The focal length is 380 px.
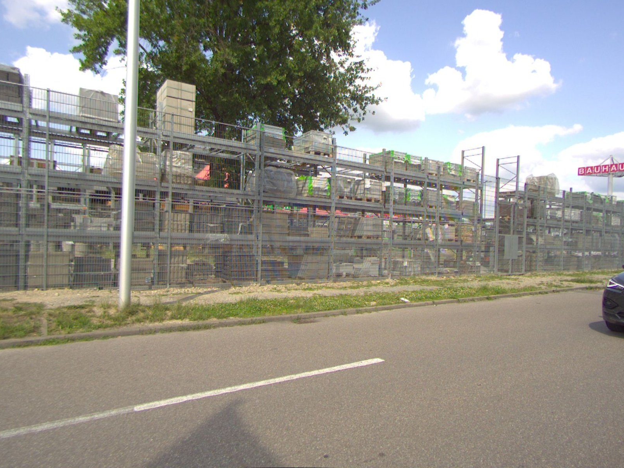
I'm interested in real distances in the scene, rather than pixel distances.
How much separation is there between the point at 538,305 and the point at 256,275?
7.23 m

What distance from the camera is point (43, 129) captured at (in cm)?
902

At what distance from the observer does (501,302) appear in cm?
1005

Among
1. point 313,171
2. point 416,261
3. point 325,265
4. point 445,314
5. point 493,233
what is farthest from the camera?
point 493,233

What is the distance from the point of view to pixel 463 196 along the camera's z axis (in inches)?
668

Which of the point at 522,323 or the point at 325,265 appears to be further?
the point at 325,265

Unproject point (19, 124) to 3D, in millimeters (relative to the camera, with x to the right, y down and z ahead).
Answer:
(-6863, -2469, 8696)

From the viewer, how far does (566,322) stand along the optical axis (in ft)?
24.9

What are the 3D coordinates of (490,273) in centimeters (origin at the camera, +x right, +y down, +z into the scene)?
(723, 157, 1598)

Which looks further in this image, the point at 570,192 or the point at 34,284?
the point at 570,192

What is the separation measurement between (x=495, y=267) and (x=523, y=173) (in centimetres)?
792

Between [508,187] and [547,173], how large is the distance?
196 inches

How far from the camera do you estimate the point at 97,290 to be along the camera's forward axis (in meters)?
8.03

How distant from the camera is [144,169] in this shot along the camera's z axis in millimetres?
9322

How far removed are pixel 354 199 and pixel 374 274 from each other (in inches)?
103

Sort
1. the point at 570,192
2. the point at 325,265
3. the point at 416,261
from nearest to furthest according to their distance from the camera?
the point at 325,265, the point at 416,261, the point at 570,192

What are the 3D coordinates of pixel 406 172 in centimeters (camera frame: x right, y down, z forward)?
(351, -221, 1459)

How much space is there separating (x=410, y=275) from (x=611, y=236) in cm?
1837

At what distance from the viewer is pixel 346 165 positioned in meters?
13.0

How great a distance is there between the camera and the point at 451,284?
1213cm

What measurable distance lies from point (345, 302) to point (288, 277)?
12.3 feet

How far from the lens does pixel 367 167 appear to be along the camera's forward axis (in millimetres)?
13595

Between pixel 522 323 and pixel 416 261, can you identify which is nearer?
pixel 522 323
